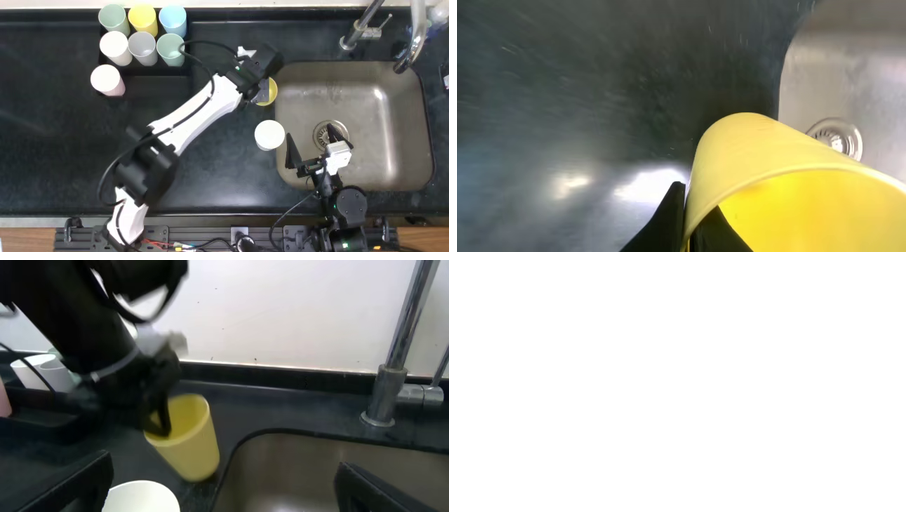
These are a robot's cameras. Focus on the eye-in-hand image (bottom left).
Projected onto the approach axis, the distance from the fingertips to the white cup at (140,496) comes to 6.6 cm.
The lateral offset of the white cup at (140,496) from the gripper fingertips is 9.5 cm to the left.
